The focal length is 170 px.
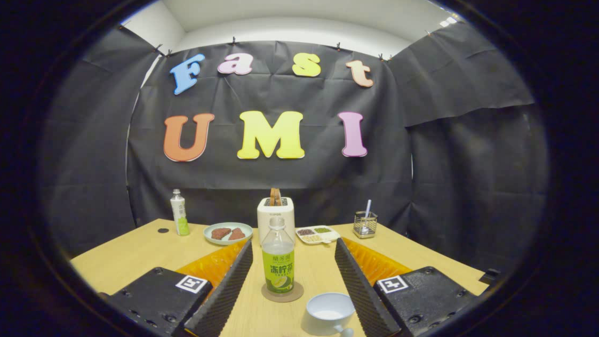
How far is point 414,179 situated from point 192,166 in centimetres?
132.1

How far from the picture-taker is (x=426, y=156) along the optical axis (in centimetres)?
85.5

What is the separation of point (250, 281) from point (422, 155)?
1.149 m

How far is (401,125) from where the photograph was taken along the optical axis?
3.247ft

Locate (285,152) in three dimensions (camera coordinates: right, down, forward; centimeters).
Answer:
(-7.1, -9.2, 84.5)

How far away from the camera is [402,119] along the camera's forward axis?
0.998 meters

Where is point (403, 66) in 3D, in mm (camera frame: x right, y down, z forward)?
(823, -929, 918)

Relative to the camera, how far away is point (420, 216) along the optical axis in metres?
0.862

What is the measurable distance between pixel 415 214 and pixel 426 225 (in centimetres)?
12.9

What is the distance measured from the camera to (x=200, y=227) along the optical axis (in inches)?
25.40

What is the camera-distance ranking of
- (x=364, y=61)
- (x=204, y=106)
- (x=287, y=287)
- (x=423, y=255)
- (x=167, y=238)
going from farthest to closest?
1. (x=364, y=61)
2. (x=204, y=106)
3. (x=167, y=238)
4. (x=423, y=255)
5. (x=287, y=287)

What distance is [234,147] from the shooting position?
0.802 metres

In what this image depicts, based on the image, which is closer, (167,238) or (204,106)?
(167,238)

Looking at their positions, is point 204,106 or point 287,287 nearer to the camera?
point 287,287

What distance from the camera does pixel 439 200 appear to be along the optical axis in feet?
2.411

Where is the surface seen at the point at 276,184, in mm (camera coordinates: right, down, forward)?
(-110, 89, 820)

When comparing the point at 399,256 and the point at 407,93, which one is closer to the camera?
the point at 399,256

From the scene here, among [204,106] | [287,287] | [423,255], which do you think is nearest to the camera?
[287,287]

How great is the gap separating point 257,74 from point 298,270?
1.085 m

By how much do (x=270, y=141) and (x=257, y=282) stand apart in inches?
27.84

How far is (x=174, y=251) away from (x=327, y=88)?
3.860 ft

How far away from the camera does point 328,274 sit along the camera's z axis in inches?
13.68

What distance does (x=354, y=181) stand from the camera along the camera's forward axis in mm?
896
